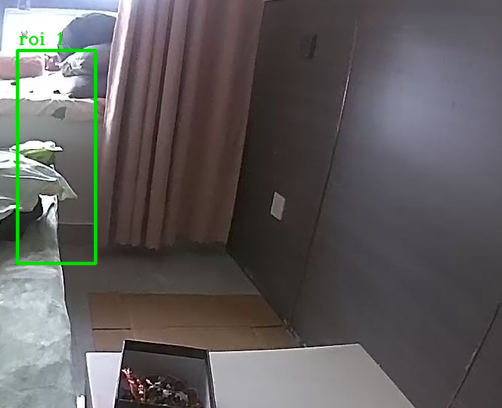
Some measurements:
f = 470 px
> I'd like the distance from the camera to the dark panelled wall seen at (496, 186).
35.4 inches
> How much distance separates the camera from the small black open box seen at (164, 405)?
16.5 inches
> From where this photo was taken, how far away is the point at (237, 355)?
25.2 inches
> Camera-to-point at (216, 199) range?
81.2 inches
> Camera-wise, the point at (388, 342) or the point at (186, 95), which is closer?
the point at (388, 342)
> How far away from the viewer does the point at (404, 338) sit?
43.6 inches
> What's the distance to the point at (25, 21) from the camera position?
96.1 inches
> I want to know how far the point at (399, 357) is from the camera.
43.7 inches
